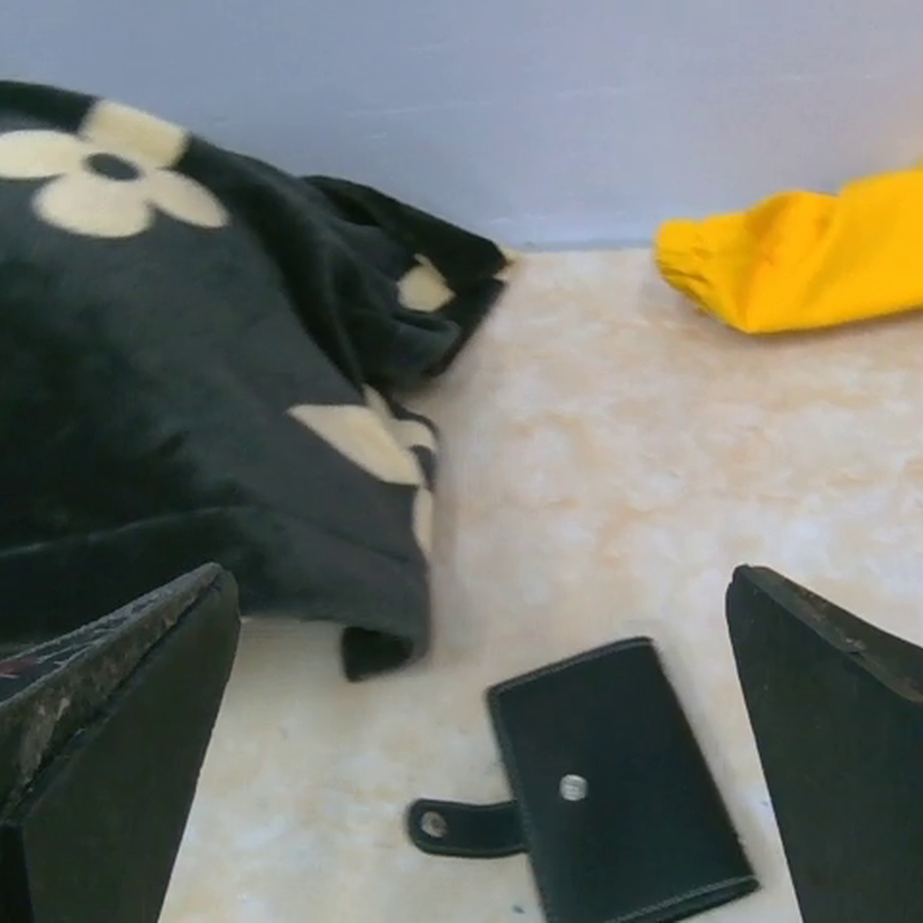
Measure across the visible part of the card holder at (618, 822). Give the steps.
Real span: about 10.3 cm
Opposite edges: (454, 856), (702, 757)
Span in pixels = sqrt((702 - 454)^2 + (856 - 757)^2) = 267 px
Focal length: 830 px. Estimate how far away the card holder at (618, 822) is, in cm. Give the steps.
Distance from the camera = focal length * real span / span in pixels = 830 * 10.3 / 267 = 32.0 cm
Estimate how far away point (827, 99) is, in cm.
47.3
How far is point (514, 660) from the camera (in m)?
0.380
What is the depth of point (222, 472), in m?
0.318
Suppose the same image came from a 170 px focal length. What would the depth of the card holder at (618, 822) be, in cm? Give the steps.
Distance from the camera = focal length * real span / span in pixels = 170 * 10.3 / 267 = 6.6 cm
